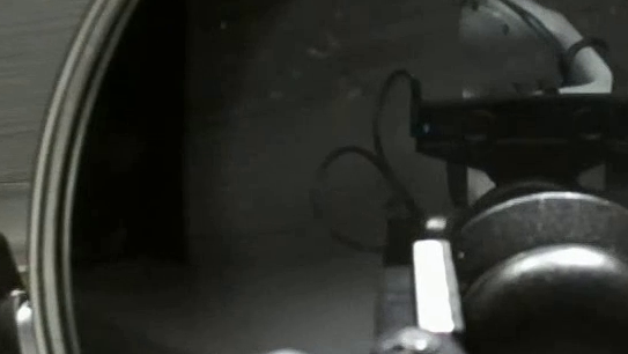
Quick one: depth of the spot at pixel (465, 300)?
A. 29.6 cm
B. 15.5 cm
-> B
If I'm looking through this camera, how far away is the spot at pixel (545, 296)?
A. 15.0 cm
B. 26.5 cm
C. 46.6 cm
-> A
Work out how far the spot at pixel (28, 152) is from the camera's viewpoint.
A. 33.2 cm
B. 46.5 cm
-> A
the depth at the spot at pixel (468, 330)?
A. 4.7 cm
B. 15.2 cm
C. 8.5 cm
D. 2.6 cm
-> B
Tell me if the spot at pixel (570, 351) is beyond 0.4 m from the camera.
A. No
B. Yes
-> A
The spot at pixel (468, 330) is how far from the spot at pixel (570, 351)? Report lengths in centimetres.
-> 1.9 cm
